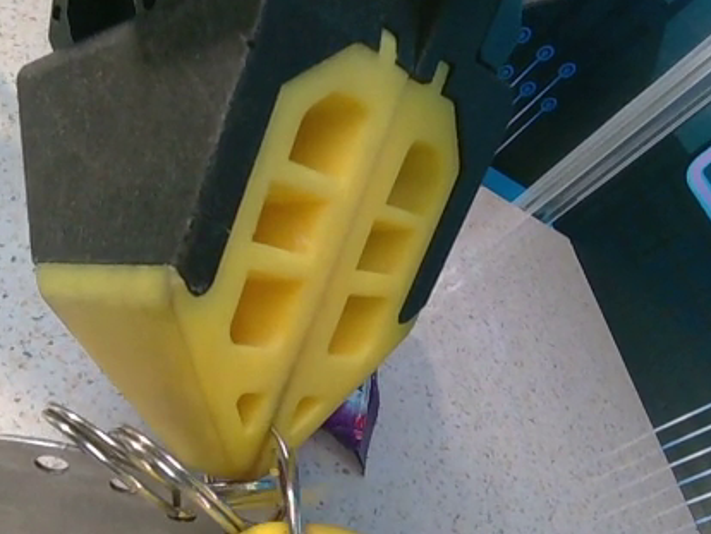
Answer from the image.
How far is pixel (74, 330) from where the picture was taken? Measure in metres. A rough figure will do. Maybe 0.09 m.
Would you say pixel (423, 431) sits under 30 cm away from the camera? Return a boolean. false
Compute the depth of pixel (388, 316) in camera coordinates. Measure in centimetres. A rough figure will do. Somewhere near 11 cm.
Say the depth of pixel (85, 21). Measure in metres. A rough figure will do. It's about 0.11 m away.
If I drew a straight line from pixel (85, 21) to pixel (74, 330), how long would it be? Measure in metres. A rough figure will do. 0.05 m
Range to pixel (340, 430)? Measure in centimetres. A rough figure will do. About 36 cm.
